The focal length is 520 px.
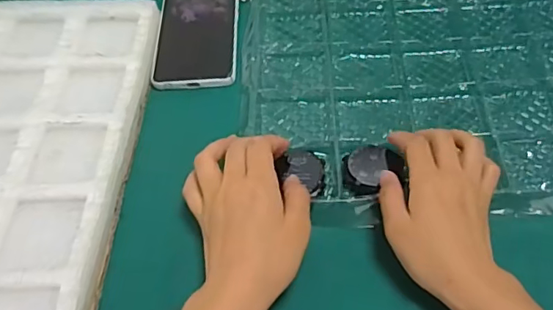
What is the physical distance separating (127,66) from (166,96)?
43 mm

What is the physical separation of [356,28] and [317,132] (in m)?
0.140

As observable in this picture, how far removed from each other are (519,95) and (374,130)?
14.9 centimetres

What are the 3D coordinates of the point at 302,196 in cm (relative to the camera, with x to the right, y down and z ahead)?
(2.0, 3.0, 38.4)

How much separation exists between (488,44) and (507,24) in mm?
36

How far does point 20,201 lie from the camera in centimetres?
42.2

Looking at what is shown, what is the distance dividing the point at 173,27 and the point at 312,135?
0.198 meters

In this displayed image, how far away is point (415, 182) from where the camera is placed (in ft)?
1.206

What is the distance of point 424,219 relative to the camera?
35.0 cm

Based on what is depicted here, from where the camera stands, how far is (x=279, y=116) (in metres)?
0.476

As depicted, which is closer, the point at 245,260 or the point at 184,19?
the point at 245,260

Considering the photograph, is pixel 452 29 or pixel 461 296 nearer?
pixel 461 296

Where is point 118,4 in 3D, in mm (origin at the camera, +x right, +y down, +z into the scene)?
(-157, -153, 543)

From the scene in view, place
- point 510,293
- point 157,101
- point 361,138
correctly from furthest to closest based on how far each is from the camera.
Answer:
point 157,101 → point 361,138 → point 510,293

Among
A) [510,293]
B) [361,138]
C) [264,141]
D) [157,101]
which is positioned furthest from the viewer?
[157,101]

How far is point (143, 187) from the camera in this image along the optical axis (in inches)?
17.76

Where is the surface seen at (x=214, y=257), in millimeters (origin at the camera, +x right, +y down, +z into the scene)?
(-39, 68, 361)

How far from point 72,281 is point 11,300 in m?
0.039

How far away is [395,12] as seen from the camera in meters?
0.536

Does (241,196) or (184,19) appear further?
(184,19)

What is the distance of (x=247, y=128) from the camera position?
1.482 ft

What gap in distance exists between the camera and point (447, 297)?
0.334 meters

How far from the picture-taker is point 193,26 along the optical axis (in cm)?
54.5
